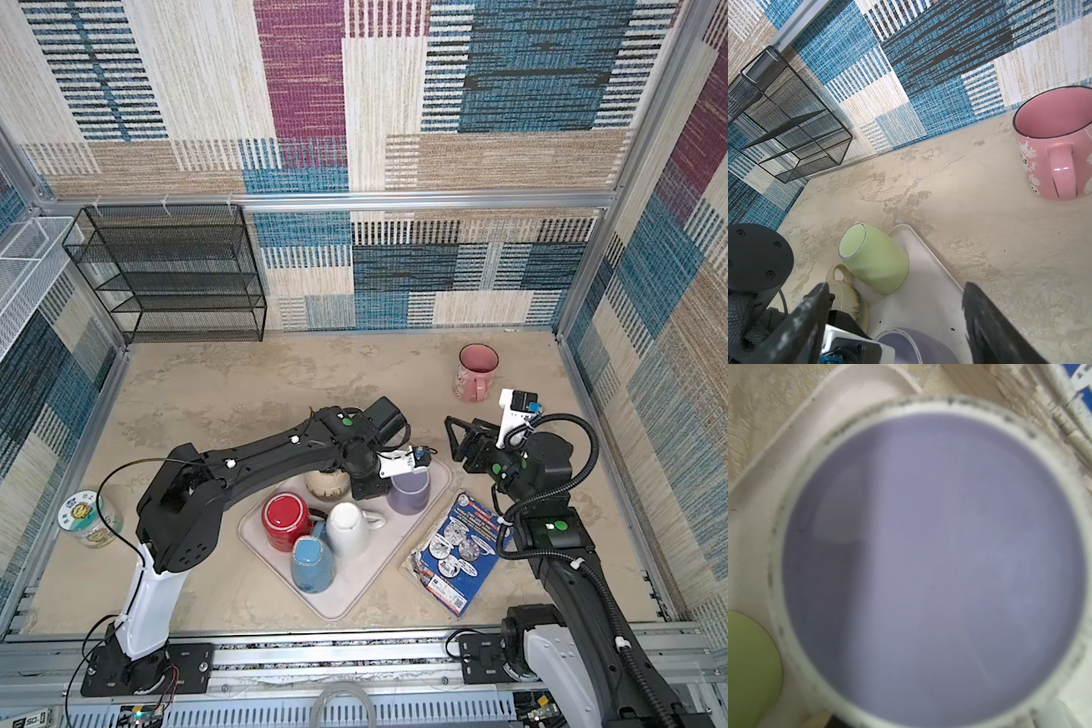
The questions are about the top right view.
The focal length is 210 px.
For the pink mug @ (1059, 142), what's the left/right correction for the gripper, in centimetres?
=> It comes to 17.8 centimetres to the right.
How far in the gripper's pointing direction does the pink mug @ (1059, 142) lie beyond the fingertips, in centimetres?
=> Something like 15.0 centimetres.
